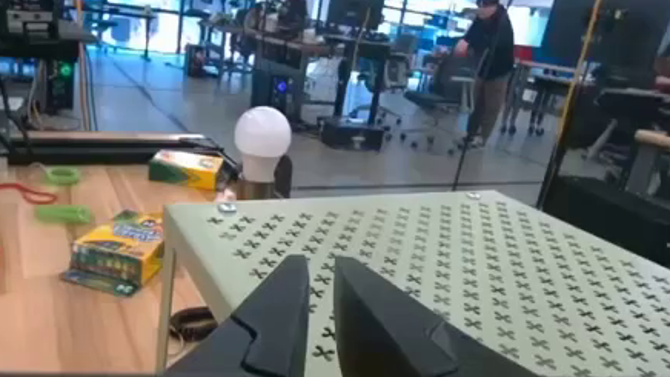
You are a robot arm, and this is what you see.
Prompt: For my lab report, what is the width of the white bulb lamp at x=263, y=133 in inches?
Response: 2.1 inches

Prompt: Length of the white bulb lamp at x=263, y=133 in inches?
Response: 3.1 inches

